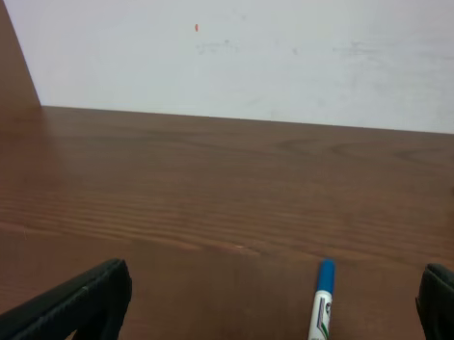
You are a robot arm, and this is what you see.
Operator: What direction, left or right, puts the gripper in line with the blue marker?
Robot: Easy: right.
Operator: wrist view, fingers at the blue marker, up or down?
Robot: Down, in the image.
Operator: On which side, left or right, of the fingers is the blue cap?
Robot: Right, I think.
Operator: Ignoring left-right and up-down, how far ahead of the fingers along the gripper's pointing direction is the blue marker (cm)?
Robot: 12.1 cm forward.
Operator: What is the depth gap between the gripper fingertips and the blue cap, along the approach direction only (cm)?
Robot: Still 16.0 cm.
